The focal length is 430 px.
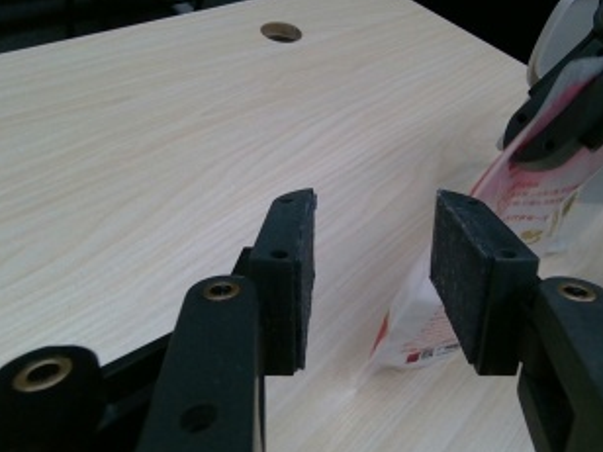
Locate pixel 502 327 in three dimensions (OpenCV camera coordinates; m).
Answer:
(0.038, 0.019, 0.077)

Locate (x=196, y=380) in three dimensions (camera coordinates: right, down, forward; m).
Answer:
(-0.013, 0.020, 0.055)

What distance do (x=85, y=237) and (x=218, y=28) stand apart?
0.313 metres

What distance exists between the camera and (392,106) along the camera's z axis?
17.40 inches

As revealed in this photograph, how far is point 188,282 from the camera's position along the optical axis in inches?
11.29

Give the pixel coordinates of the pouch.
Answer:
(529, 202)

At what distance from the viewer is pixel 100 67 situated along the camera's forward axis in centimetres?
42.5

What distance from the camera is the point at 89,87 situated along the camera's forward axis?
403 mm

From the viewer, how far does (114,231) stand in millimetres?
306

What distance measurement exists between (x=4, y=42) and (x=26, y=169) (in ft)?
4.829

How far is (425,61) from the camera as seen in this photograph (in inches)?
20.24

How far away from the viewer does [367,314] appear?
0.285m

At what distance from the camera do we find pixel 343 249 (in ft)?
1.042

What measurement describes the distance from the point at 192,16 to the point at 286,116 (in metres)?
0.204

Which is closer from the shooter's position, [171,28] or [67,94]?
[67,94]

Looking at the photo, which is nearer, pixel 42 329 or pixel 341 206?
pixel 42 329

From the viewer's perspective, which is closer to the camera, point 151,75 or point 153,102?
point 153,102

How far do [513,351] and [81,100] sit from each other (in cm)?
41.0
